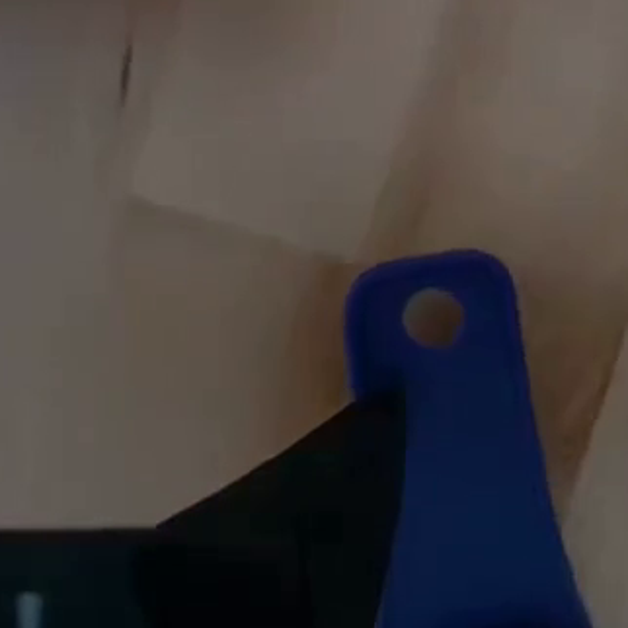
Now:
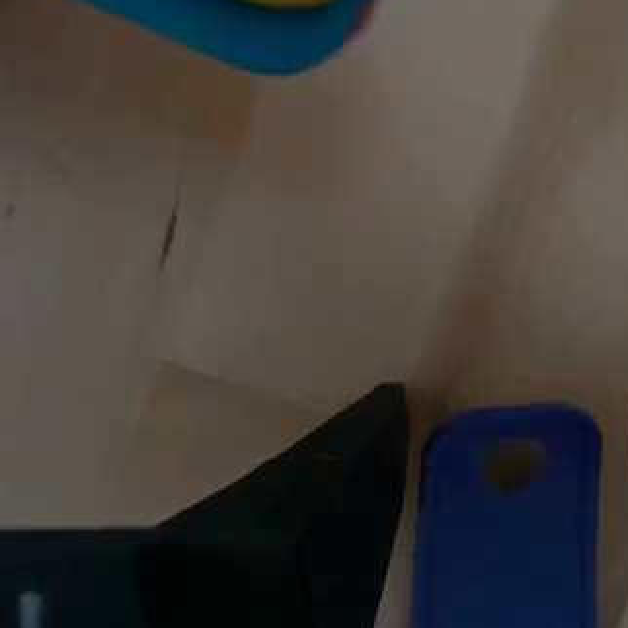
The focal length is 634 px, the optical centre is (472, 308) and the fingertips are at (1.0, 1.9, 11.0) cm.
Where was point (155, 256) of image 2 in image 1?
[113, 96]
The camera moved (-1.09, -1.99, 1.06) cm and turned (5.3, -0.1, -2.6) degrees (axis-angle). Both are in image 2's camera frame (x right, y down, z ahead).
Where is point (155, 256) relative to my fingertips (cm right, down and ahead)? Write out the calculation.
Match in image 1: (113, 96)
Lens distortion: small
With the camera's turn undone = (113, 96) rotated by (-5.3, 0.1, 2.6) degrees = (133, 144)
Disparity in y = 144 - 256 = -112 px
Pixels from centre = 144 - 308 = -164 px
Depth = (focal length × move down - pixels from centre × move ahead) / disparity = (634 × (-1.99) - (-164) × 1.06) / (-112) = (-1261.66 - (-173.84)) / (-112) = -1087.82 / (-112) = 9.7 cm
Right of the camera = (x - centre x) × depth / focal length = (155 - 472) × 9.7 / 634 = -4.8 cm
Down from the camera = (y - centre y) × depth / focal length = (256 - 308) × 9.7 / 634 = -0.8 cm
From the fingertips = (right, down, depth) - fingertips = (-4.8, -0.8, 9.7) - (1.0, 1.9, 11.0) = (-5.8, -2.7, -1.3) cm
Between the fingers? no
